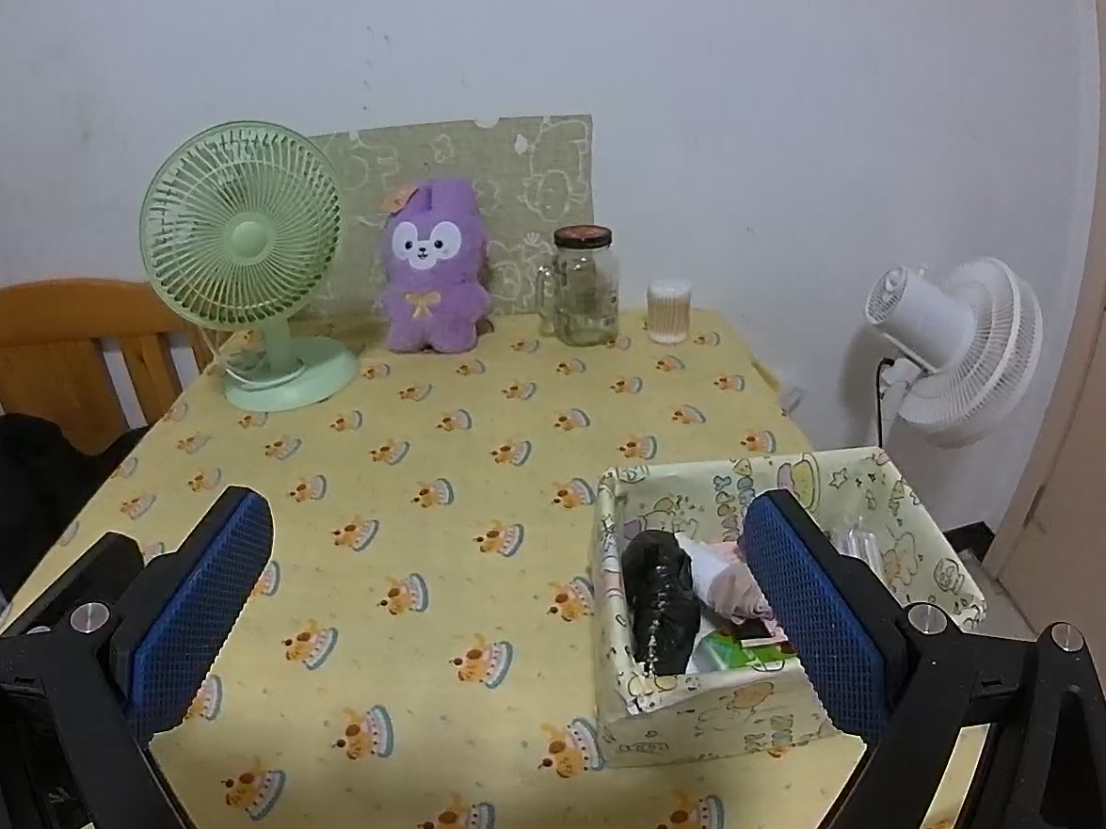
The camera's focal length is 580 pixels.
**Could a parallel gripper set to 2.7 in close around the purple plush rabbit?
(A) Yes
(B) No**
B

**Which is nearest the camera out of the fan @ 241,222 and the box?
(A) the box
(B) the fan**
A

